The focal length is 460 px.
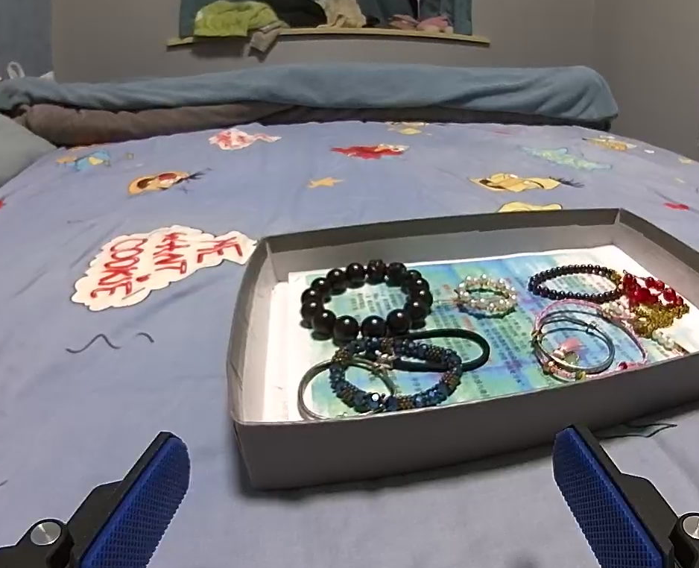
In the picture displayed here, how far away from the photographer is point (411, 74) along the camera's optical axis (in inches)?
44.49

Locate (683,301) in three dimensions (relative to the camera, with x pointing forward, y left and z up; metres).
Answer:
(0.257, -0.231, -0.009)

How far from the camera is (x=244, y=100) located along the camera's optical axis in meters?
1.056

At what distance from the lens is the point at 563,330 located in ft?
0.820

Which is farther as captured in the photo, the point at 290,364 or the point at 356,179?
the point at 356,179

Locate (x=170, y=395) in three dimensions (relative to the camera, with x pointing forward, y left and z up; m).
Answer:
(0.215, 0.091, -0.055)

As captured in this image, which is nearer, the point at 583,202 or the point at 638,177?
the point at 583,202

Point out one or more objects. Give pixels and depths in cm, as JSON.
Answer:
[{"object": "jewelry tray", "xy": [469, 448], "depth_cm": 16.3}, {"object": "rolled blue blanket", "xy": [314, 85], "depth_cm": 109.3}, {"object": "walls", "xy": [633, 8], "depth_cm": 169.1}, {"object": "blue cartoon-print sheet", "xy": [89, 410], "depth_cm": 20.0}]

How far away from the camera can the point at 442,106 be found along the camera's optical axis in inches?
43.71

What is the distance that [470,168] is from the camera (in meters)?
0.633

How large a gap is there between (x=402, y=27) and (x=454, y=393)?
8.419 ft

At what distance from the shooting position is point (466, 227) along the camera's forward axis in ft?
1.090

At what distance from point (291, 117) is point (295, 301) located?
91.9cm

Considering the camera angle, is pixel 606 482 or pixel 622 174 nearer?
pixel 606 482

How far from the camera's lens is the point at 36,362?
0.763ft

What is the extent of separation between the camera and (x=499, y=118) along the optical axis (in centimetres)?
112.0

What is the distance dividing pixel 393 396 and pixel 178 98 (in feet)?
3.526

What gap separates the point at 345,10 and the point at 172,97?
61.93 inches
